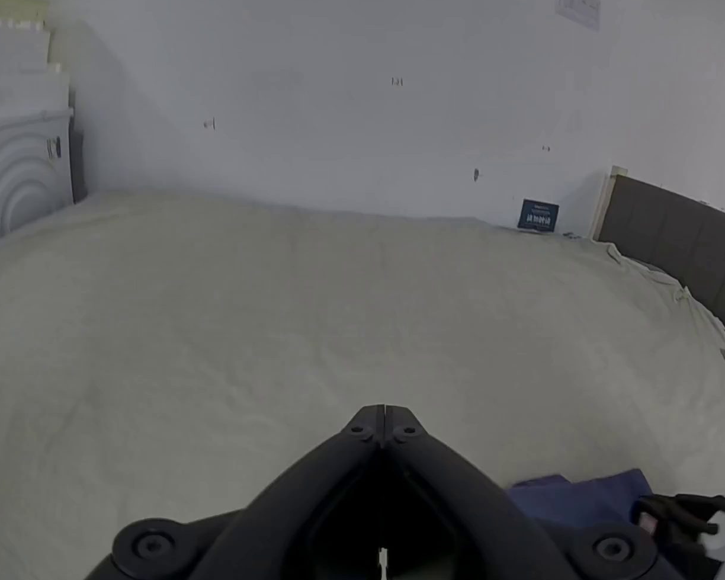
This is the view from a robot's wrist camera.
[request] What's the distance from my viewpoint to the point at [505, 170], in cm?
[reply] 113.2 cm or so.
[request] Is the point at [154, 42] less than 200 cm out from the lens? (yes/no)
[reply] Yes.
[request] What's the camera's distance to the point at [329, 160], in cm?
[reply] The point at [329, 160] sits about 110.3 cm away.
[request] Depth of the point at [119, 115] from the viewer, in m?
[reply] Depth: 0.973 m.
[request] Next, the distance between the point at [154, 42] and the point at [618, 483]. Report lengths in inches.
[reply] I get 64.5 in.
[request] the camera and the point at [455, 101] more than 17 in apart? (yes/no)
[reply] Yes.
